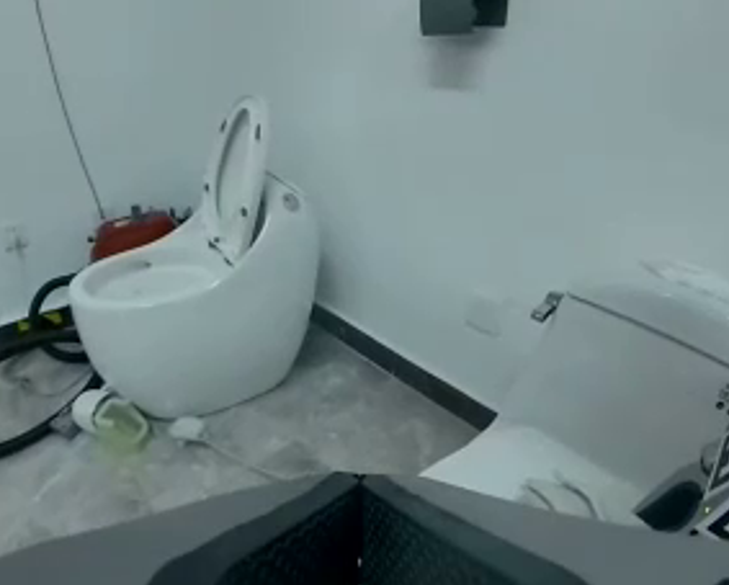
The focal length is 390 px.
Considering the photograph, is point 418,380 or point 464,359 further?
point 418,380

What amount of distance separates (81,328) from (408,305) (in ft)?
2.985

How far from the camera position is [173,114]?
4.537 ft

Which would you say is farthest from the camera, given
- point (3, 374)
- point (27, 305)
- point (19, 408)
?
point (27, 305)

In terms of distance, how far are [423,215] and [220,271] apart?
1.936 ft

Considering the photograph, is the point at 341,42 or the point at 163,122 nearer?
the point at 341,42

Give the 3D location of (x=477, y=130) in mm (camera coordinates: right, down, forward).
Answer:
(265, -378, 841)

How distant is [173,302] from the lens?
33.01 inches

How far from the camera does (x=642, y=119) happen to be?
0.593 meters

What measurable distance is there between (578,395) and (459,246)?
55.1 cm

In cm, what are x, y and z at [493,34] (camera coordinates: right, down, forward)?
(28.6, -56.7, 73.1)

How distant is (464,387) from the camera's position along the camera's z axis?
3.658 feet

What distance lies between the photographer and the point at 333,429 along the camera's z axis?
108.2 centimetres

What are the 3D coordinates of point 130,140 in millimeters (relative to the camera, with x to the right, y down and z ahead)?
(-920, -591, 1315)

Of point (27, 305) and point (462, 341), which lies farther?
point (27, 305)

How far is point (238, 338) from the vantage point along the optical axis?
0.974m

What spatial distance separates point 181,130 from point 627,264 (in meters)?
1.601

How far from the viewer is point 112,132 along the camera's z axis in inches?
49.54

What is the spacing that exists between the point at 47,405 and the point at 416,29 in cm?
155.1

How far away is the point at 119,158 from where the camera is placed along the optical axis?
1.316 m

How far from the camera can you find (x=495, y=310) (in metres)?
0.963

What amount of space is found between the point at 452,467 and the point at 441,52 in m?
0.885

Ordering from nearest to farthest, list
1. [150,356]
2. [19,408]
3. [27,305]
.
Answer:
[150,356]
[19,408]
[27,305]
